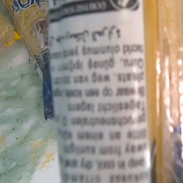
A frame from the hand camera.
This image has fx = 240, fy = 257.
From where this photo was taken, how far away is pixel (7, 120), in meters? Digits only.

0.331

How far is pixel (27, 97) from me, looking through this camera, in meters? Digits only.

0.339

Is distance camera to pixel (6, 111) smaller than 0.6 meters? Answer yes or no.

yes

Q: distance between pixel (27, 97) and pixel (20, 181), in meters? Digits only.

0.094

